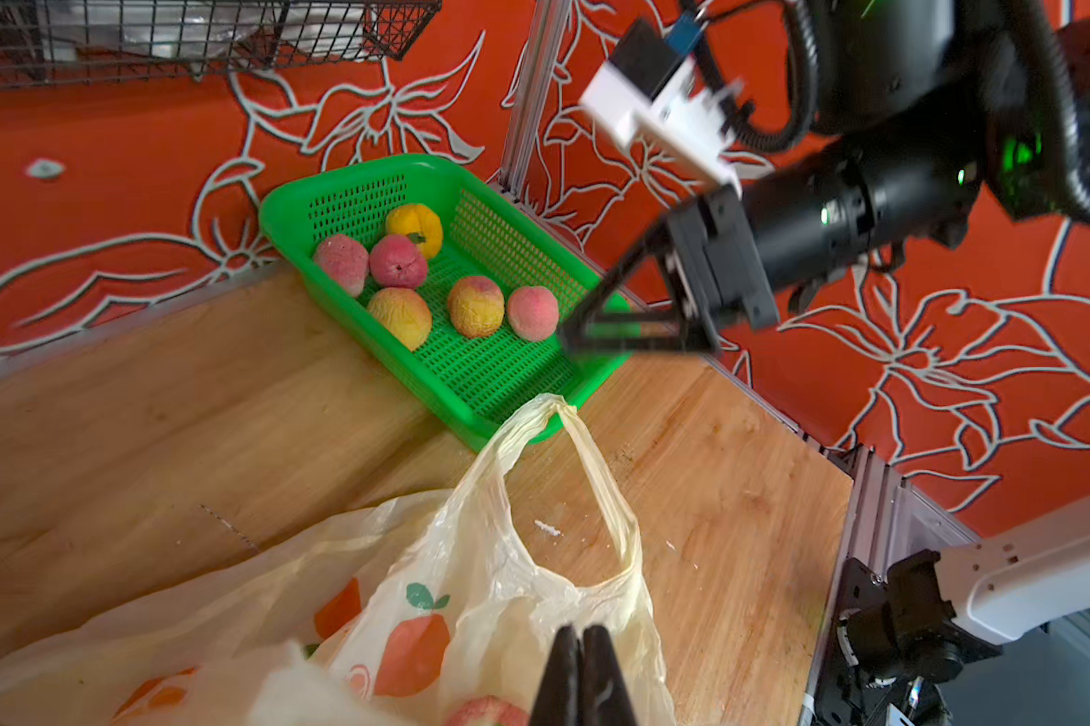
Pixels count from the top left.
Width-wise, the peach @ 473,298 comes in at 6 cm.
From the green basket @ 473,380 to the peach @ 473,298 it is 9 cm.
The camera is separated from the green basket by 54 cm.
